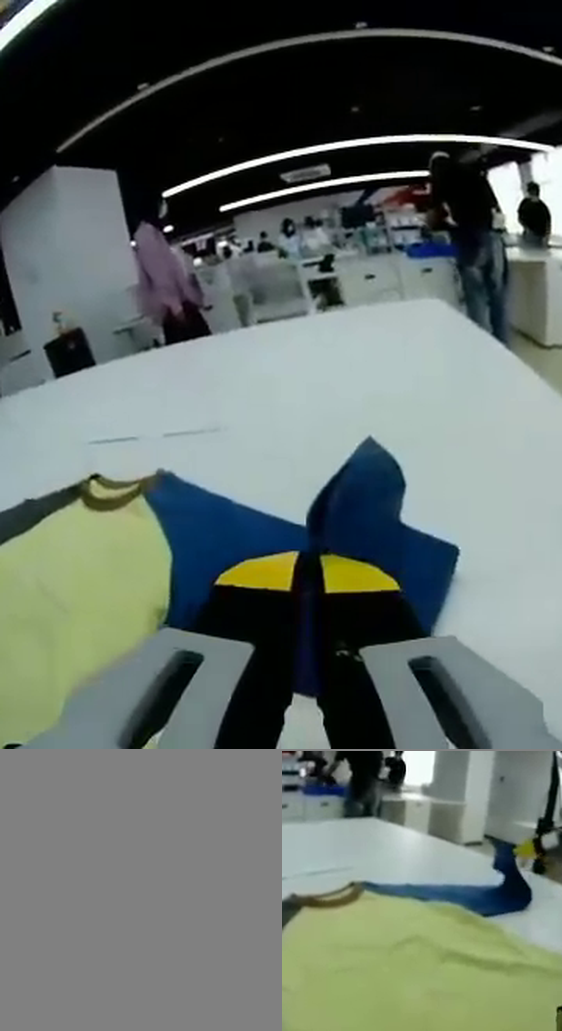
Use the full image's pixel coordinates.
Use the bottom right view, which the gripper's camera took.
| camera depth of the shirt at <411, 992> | 26.1 centimetres |
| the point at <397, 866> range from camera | 62.9 centimetres |
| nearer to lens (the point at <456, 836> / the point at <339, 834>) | the point at <339, 834> |
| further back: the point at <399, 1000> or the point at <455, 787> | the point at <455, 787> |
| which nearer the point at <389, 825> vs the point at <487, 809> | the point at <389, 825> |
